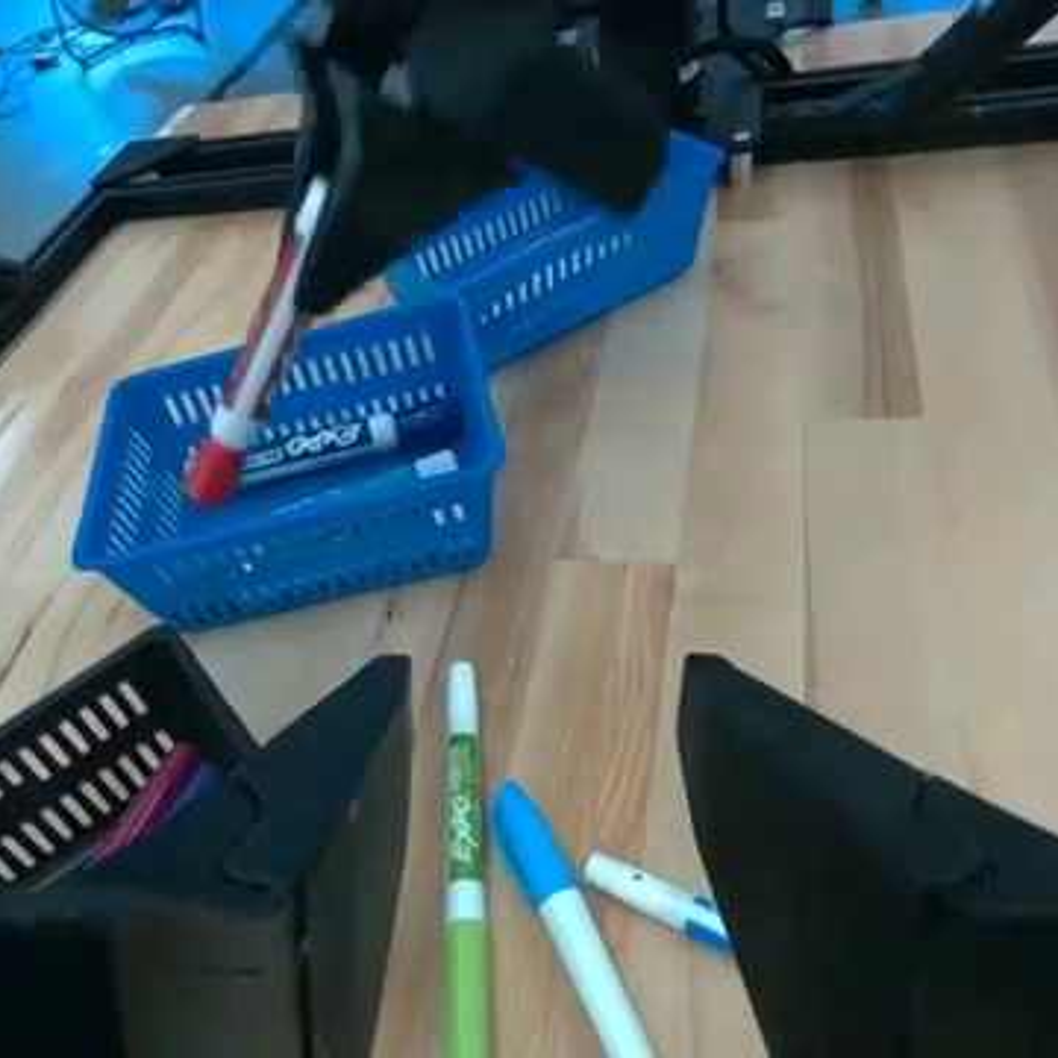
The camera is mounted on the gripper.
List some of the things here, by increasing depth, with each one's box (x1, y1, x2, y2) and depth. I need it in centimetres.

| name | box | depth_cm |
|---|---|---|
| green marker | [447, 661, 491, 1058] | 24.9 |
| blue marker | [585, 852, 732, 955] | 25.0 |
| blue marker | [494, 782, 652, 1058] | 26.6 |
| blue plastic basket | [73, 300, 505, 629] | 33.2 |
| purple marker | [238, 403, 458, 488] | 40.6 |

